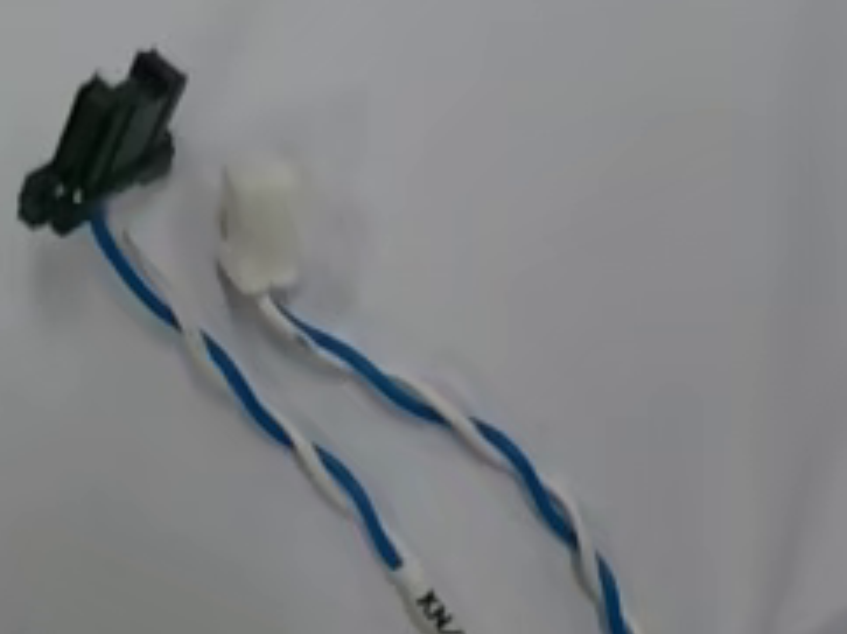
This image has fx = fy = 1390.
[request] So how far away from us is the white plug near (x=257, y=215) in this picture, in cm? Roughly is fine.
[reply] 11
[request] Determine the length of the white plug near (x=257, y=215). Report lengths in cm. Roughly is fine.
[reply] 1
